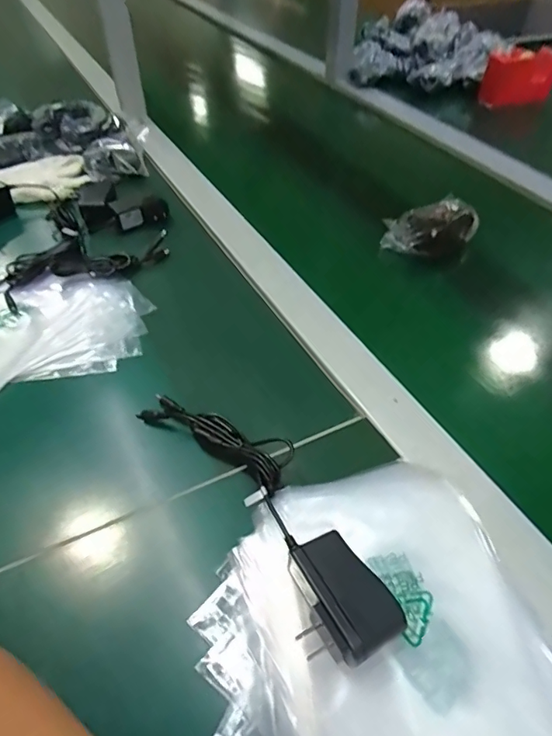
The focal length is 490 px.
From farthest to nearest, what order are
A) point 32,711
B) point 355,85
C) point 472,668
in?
point 355,85, point 472,668, point 32,711

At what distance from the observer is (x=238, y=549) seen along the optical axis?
353 mm

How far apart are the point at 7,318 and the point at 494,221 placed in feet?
1.974

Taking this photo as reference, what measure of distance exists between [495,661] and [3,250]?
679mm

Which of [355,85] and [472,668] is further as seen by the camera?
[355,85]

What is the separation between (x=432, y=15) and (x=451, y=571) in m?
1.241

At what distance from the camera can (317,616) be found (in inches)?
11.41

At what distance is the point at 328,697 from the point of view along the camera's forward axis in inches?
10.68

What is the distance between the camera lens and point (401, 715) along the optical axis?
0.268m

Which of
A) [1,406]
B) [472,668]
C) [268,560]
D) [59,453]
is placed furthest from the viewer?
[59,453]

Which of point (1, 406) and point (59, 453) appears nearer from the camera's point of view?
point (1, 406)

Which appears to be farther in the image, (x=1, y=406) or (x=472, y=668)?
(x=1, y=406)

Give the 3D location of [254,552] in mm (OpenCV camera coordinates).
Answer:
(-16, 134, 351)

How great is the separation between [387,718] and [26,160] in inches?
32.78

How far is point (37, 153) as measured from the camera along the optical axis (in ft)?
2.513

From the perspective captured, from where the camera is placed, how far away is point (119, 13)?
863 mm

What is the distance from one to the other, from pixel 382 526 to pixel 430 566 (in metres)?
0.041

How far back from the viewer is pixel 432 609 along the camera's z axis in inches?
12.18

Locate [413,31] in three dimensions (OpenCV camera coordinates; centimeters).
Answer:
(30.0, -73.4, 114.0)

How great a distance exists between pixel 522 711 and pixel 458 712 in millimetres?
34

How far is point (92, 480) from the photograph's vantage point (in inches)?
21.99

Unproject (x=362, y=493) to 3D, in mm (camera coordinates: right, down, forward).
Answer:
(66, 96, 372)

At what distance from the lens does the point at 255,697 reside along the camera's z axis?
0.289 metres
